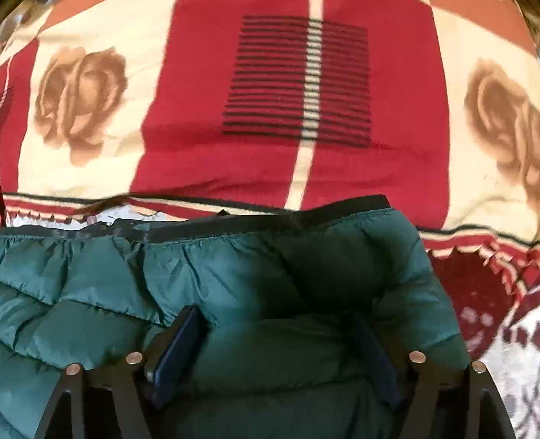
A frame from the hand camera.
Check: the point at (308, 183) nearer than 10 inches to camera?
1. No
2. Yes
2
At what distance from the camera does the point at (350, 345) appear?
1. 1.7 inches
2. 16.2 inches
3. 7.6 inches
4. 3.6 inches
4
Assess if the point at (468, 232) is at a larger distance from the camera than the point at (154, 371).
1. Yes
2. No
1
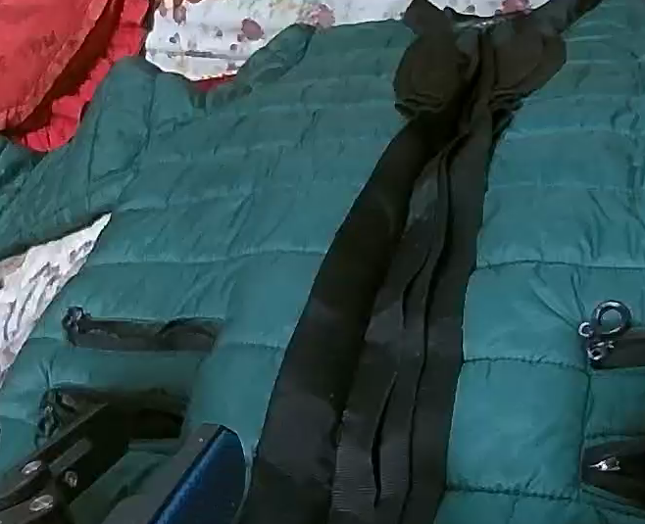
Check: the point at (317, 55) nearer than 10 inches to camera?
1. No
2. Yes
1
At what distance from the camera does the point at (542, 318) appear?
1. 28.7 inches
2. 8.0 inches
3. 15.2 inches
2
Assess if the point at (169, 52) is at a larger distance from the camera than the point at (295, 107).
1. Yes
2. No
1
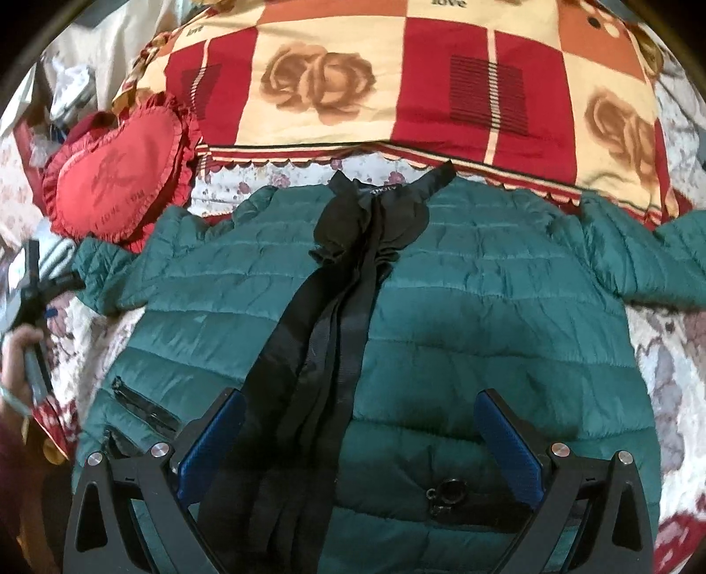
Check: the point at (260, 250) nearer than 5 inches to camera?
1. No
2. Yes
1
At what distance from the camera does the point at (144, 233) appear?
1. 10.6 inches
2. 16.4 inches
2
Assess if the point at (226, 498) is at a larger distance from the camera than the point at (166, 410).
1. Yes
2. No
2
